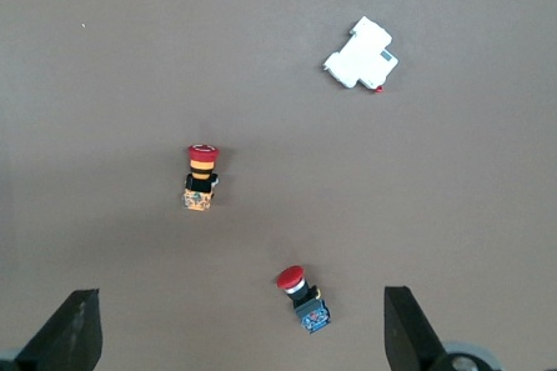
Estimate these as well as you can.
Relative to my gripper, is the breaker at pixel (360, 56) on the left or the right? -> right
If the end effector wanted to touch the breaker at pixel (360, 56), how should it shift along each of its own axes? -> right: 4.6 in, up: 3.4 in, forward: 16.4 in
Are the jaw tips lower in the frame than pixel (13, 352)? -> no
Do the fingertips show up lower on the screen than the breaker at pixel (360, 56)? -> yes
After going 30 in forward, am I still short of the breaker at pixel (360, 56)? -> no
